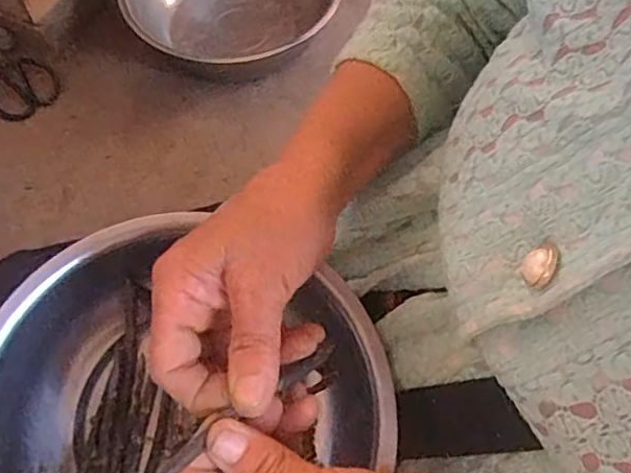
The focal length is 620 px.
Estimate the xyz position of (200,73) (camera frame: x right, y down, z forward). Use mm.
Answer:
(-179, -255, 946)

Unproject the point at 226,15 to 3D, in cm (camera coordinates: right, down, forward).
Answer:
(-14.7, -36.6, 99.3)

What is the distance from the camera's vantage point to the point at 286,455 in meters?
0.256

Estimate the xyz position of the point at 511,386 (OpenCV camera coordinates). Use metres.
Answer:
(0.079, 0.060, 0.254)

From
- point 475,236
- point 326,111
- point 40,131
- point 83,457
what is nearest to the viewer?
point 475,236

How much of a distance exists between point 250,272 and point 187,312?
0.105ft

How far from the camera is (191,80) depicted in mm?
940

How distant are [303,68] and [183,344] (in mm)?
731

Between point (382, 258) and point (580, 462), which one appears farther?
point (382, 258)

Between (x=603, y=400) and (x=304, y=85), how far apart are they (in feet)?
2.534

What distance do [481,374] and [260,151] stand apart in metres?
0.624

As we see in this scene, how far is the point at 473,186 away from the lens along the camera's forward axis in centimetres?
26.6

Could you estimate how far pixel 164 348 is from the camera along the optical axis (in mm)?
265

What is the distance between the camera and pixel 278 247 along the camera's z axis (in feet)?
0.874

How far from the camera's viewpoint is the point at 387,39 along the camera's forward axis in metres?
0.338

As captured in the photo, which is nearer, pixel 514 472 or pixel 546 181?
pixel 546 181

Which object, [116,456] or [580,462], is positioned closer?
[580,462]

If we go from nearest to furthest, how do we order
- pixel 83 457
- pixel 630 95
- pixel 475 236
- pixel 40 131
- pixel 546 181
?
pixel 630 95 < pixel 546 181 < pixel 475 236 < pixel 83 457 < pixel 40 131

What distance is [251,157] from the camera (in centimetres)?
86.5

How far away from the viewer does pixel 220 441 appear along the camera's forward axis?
257 millimetres

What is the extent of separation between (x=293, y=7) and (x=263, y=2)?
2.11 inches

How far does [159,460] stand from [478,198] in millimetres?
220

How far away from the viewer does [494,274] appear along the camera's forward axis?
9.78 inches
